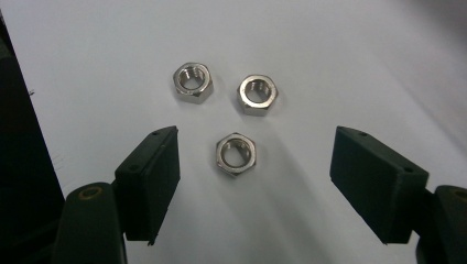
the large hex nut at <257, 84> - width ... 2.0cm.
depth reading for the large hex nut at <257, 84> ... 13.8cm.
